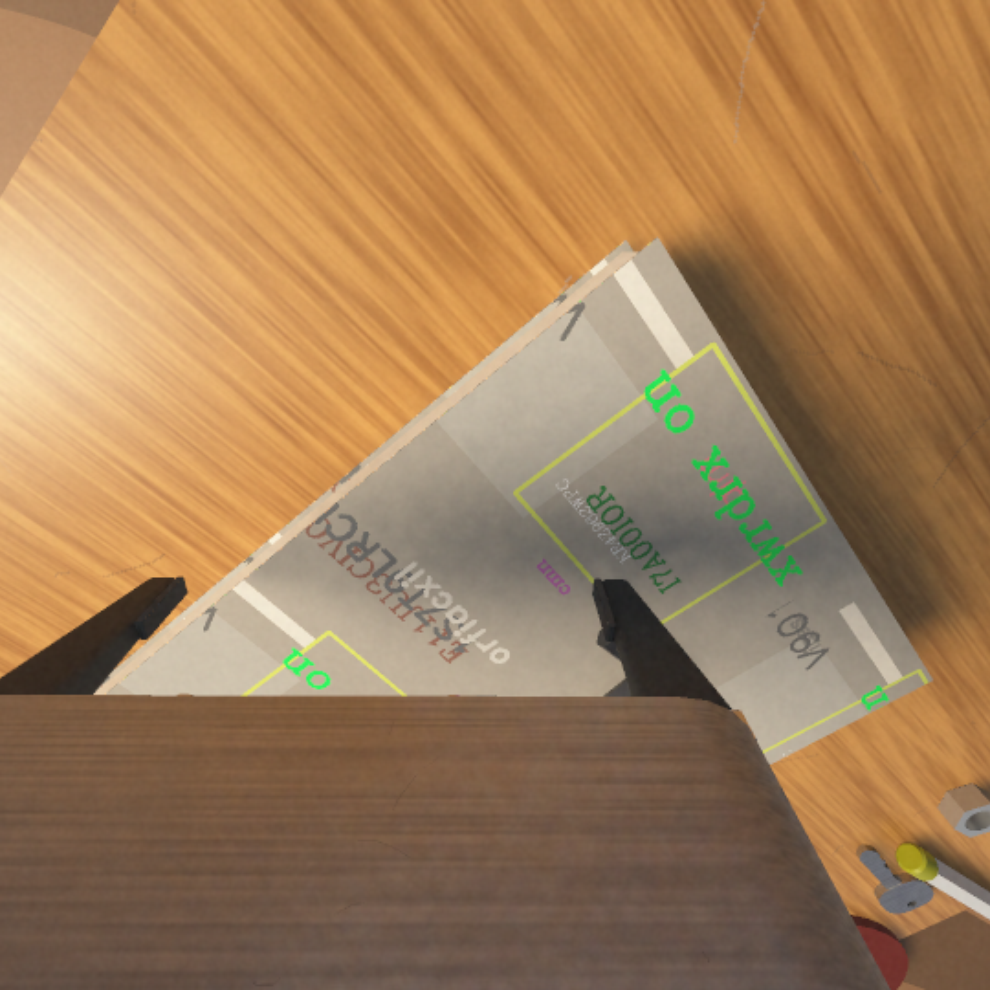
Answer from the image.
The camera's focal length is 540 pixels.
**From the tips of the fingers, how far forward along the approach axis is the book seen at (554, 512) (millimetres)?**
11 millimetres.

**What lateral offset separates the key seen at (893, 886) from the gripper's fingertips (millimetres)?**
It's 186 millimetres right.

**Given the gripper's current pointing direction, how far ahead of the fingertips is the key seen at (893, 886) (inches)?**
1.3 inches forward.

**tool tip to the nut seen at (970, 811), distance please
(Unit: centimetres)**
I'd put it at 22.8 centimetres.

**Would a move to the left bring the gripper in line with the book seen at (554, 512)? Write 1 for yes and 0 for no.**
0

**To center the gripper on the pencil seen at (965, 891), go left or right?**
That's right.

